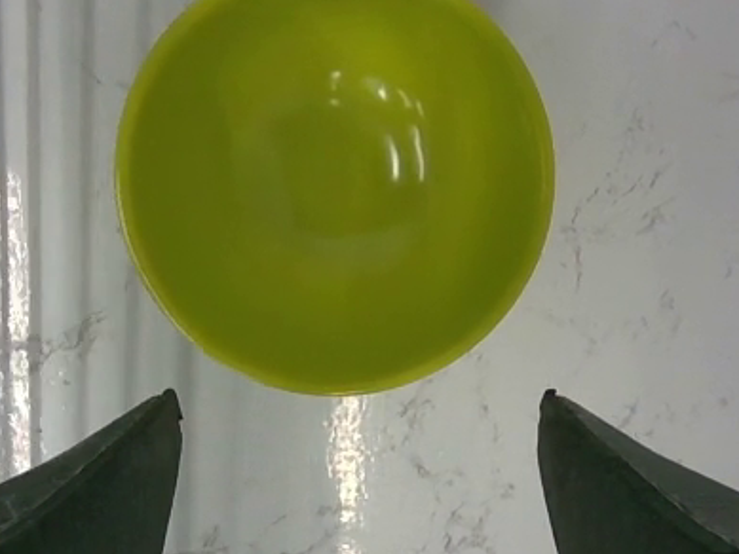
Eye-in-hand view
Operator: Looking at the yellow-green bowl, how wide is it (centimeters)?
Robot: 11.1 centimetres
